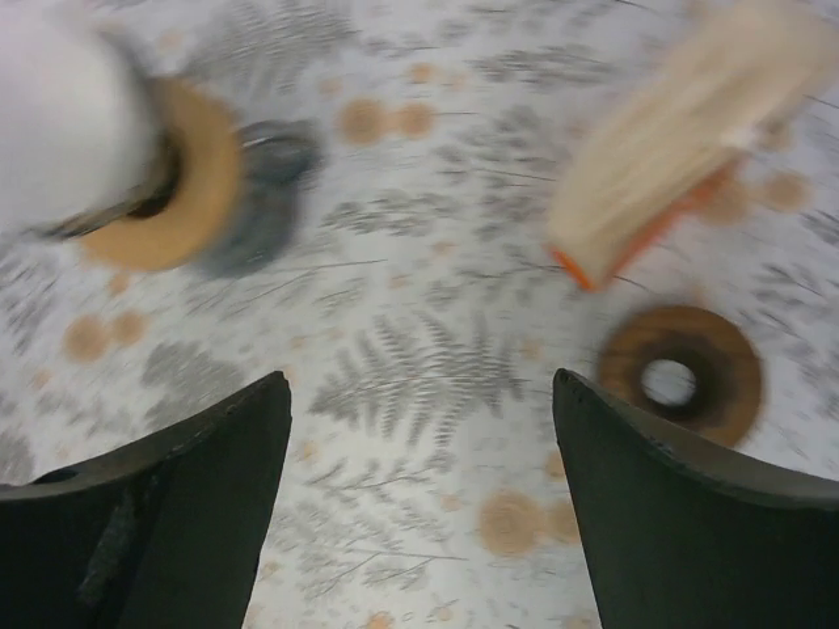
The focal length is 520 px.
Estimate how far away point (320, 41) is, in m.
0.41
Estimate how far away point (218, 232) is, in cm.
29.5
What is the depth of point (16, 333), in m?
0.43
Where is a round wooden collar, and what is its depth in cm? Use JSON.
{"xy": [161, 241], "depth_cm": 29.3}
